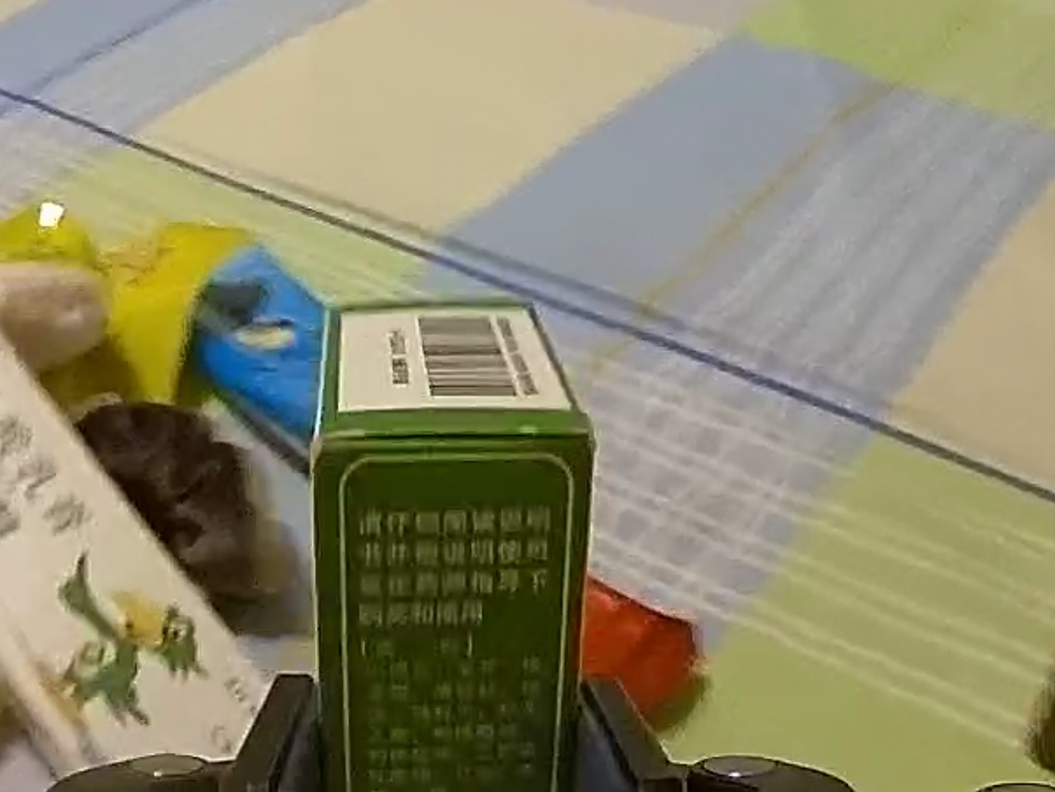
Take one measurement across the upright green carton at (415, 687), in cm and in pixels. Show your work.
Physical span ≈ 2.4 cm
Opposite edges: (318, 687), (577, 687)
Apparent span = 577 - 318 = 259 px
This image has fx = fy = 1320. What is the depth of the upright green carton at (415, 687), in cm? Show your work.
Depth = focal length · physical span / apparent span = 1320 · 2.4 / 259 = 12.2 cm
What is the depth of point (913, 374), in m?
0.323
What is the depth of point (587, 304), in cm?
35.9
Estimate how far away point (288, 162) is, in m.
0.435
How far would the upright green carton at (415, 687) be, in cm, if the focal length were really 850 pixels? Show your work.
Depth = focal length · physical span / apparent span = 850 · 2.4 / 259 = 7.9 cm
